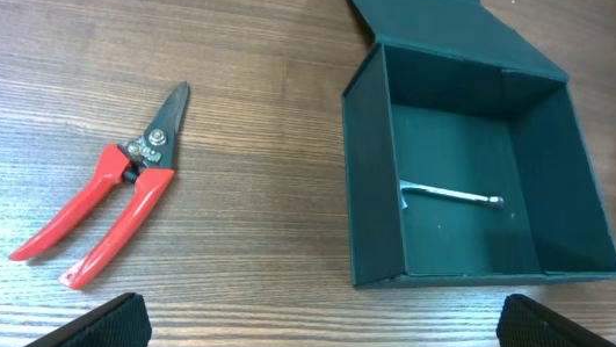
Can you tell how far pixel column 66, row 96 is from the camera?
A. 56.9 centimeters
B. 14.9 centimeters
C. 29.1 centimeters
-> C
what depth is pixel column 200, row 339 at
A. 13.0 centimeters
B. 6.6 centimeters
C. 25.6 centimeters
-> C
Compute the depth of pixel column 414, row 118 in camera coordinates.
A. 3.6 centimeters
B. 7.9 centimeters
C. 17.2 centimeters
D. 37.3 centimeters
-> D
